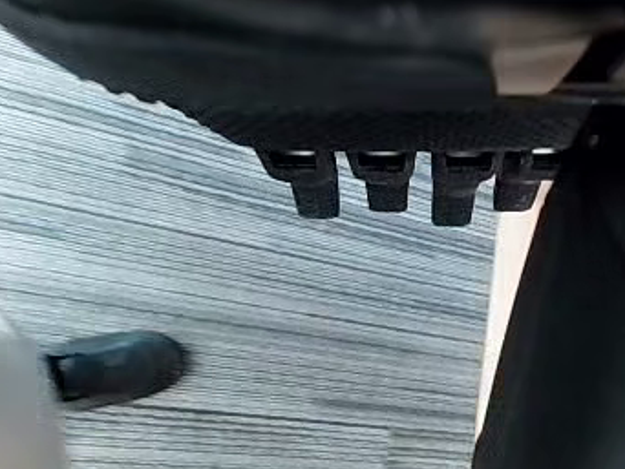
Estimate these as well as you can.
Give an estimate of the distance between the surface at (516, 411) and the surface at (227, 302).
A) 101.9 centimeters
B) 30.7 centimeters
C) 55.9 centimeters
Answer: C
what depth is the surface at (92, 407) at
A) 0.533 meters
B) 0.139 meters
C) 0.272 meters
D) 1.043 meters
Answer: A
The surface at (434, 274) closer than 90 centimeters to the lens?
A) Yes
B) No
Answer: A
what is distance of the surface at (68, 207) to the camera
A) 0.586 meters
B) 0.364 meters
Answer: A
